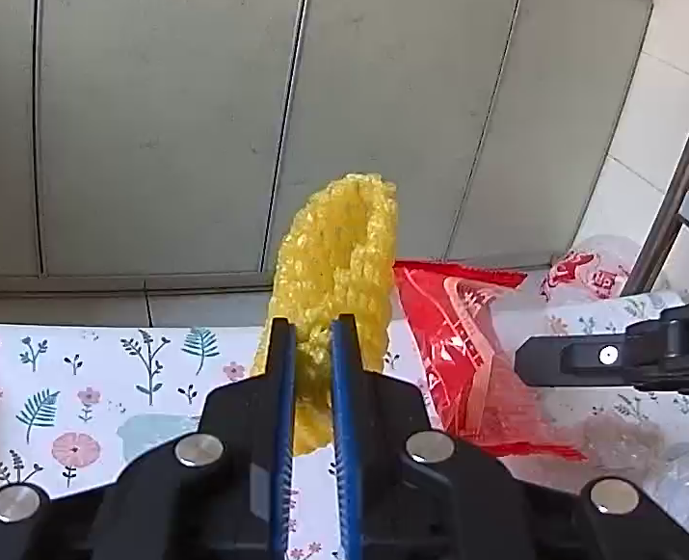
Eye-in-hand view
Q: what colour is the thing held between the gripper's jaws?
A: yellow
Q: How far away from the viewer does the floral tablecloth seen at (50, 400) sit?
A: Roughly 0.262 m.
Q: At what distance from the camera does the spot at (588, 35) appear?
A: Roughly 1.033 m.
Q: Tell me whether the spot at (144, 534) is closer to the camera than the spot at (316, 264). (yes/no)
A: Yes.
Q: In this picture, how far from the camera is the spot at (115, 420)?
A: Roughly 0.267 m.
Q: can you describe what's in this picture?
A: a black gripper with blue-lined jaws is holding something bumpy and net-like above a table with a plant-patterned cover, with some plastic packaging off to the right and panelled doors behind.
